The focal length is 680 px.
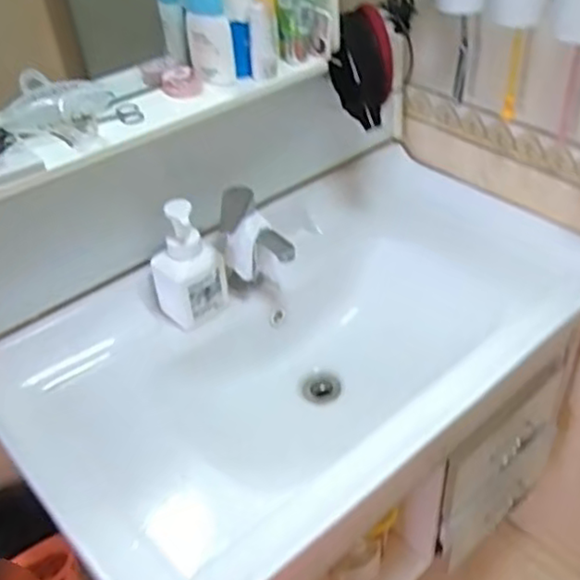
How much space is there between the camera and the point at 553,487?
1342 millimetres

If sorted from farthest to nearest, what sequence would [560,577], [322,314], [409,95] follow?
1. [560,577]
2. [409,95]
3. [322,314]

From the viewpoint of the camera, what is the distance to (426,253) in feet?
3.697

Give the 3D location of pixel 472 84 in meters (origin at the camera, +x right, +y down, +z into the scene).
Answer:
(0.282, -0.318, 1.040)

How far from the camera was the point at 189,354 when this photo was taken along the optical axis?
958 mm

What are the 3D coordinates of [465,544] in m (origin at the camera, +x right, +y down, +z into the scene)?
(0.284, 0.410, 1.085)

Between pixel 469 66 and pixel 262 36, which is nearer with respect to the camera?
pixel 262 36

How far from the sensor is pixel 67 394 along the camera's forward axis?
86.9cm

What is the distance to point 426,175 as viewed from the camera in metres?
1.181

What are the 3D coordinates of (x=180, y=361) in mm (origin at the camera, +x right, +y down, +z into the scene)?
(-150, 98, 950)

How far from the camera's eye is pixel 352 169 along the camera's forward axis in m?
1.180

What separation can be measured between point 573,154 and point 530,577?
0.926m

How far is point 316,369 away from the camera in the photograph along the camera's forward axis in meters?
1.026

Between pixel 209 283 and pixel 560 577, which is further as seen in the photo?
pixel 560 577

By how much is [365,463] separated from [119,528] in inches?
10.85

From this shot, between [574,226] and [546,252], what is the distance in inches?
2.34

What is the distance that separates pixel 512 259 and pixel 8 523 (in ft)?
2.794

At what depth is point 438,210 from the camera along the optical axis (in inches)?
45.46

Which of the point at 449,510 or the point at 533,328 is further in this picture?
the point at 449,510

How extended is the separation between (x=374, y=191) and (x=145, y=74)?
17.52 inches

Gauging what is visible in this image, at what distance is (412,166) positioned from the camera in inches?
46.76

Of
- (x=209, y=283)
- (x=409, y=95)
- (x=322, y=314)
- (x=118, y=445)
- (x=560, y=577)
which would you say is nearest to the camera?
(x=118, y=445)

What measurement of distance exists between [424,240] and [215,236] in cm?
36.2
